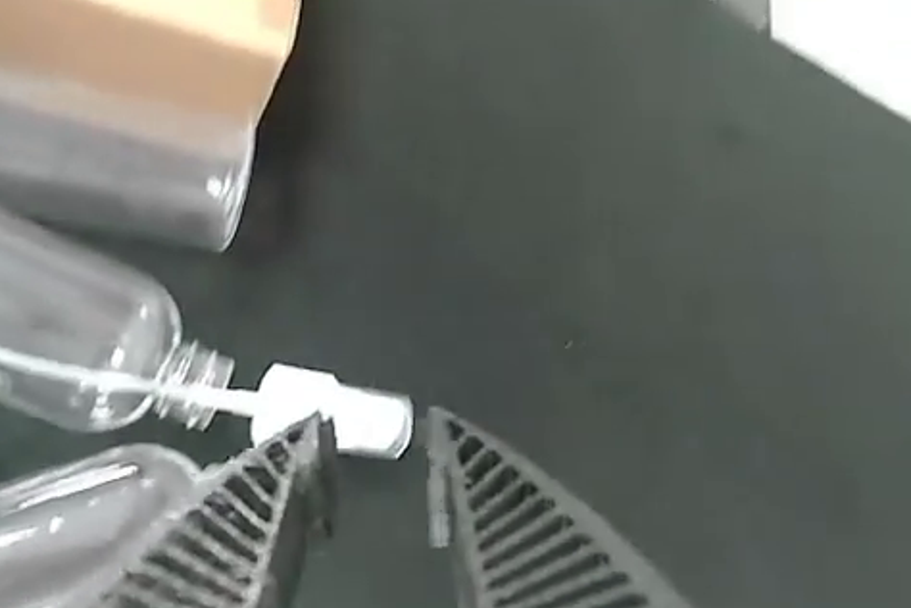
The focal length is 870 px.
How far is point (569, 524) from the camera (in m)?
0.10
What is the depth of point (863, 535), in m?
0.31
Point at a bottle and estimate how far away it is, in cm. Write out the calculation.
Pixel: (70, 154)
Opposite edges: (9, 206), (39, 79)
Size in pixels = sqrt((39 - 9)**2 + (206 - 79)**2) = 130 px
Physical size ~ 3.8 cm
Depth = focal length * physical size / size in pixels = 870 * 3.8 / 130 = 25.4 cm
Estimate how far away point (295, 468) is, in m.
0.11
